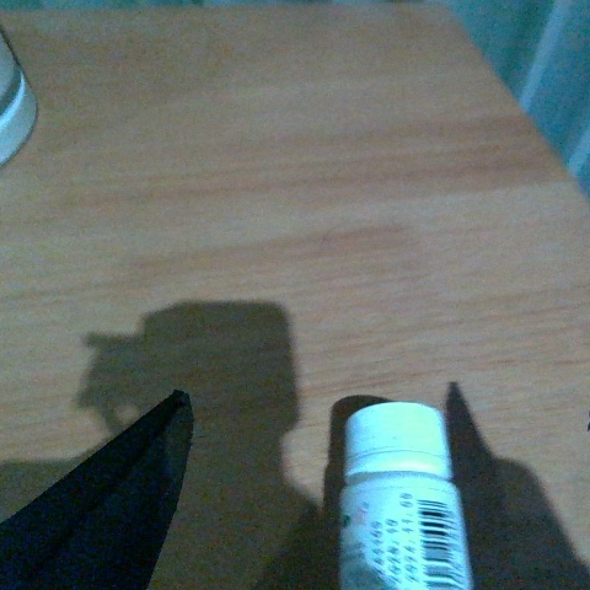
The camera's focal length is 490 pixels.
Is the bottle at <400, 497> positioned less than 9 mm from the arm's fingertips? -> no
